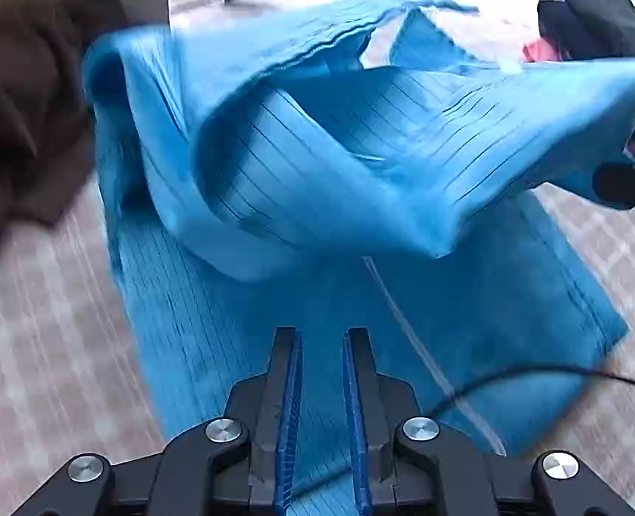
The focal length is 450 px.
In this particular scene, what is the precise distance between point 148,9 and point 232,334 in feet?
1.131

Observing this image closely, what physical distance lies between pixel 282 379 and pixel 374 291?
182 mm

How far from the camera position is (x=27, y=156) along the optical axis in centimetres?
28.7

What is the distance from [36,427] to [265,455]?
23.4cm

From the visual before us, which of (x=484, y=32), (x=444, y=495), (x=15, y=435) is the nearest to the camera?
(x=444, y=495)

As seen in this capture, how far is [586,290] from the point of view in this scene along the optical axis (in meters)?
0.277

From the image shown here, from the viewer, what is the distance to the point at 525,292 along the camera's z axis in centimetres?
27.5

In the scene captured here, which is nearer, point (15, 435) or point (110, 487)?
point (110, 487)

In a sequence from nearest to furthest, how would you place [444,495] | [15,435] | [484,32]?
1. [444,495]
2. [15,435]
3. [484,32]

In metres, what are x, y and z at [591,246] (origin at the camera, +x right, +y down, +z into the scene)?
(0.246, -0.006, 0.355)

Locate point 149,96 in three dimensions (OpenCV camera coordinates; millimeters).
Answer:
(-52, -49, 127)

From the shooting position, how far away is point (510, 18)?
596 mm

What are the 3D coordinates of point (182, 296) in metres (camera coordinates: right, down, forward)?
(-0.075, 0.022, 0.245)

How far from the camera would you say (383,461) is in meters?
0.074

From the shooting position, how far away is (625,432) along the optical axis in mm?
274

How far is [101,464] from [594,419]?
0.334 meters

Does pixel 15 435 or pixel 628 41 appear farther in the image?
pixel 628 41

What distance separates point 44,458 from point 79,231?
0.163 metres

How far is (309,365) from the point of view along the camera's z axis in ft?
0.806

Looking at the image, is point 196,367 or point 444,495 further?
point 196,367

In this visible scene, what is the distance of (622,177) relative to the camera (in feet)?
0.523

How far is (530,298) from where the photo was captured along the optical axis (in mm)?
274
